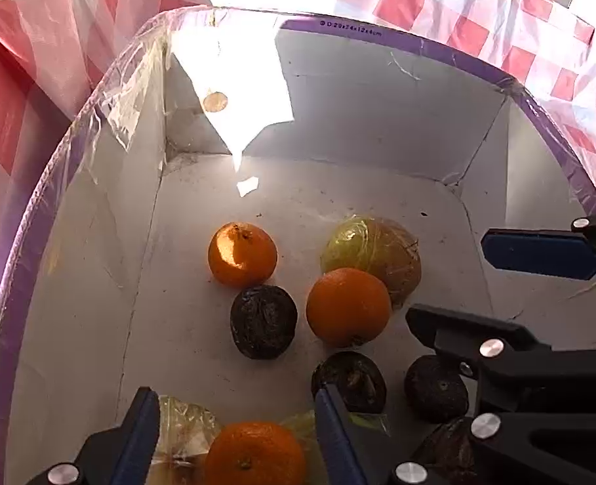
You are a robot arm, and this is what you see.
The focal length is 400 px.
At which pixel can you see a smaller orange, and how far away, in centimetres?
(242, 254), 22.0 cm
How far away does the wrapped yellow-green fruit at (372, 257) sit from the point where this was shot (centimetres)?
Measured from the camera, the wrapped yellow-green fruit at (372, 257) is 23.4 cm away.
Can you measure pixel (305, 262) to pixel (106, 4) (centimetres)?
In the real scene, pixel (305, 262) and pixel (106, 4) are separated by 23.3 cm, point to point.
